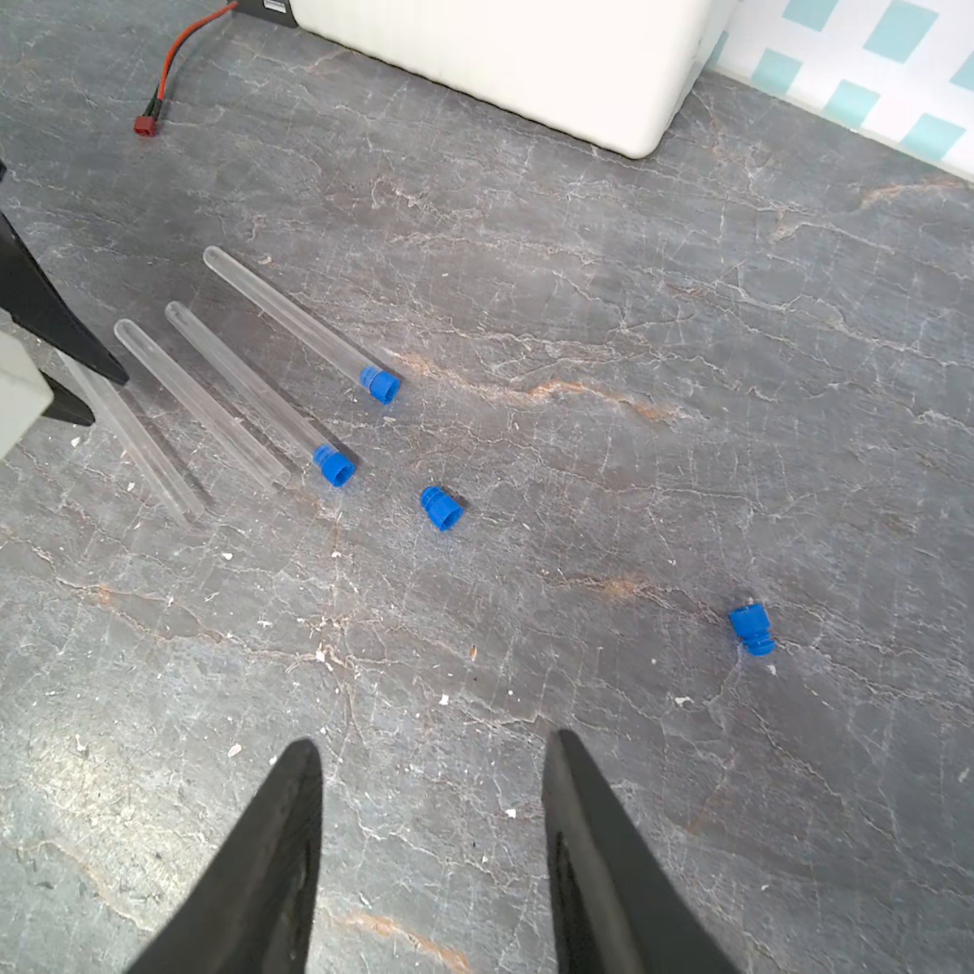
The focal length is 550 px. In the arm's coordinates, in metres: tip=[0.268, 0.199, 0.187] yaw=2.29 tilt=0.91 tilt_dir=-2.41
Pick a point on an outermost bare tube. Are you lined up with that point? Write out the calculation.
Outermost bare tube: at (156, 463)
Spot straight below the gripper: (434, 763)
Error right in the image ≈ -0.159 m
Error up in the image ≈ 0.142 m
Image right, in the arm's axes = (cos(yaw), sin(yaw)) = (cos(2.29), sin(2.29)) = (-0.659, 0.752)
Image up, in the arm's axes = (-sin(yaw), cos(yaw)) = (-0.752, -0.659)
Move = error right × image right + error up × image up = -0.159 × (-0.659, 0.752) + 0.142 × (-0.752, -0.659) = (-0.002, -0.213) m
Target = tip + move = (0.268, 0.199) + (-0.002, -0.213) = (0.266, -0.014) m
Length of the move = √((-0.002)² + (-0.213)²) = 0.213 m
Lined up (within 0.02 m)? 0.213 ≥ 0.02, so no
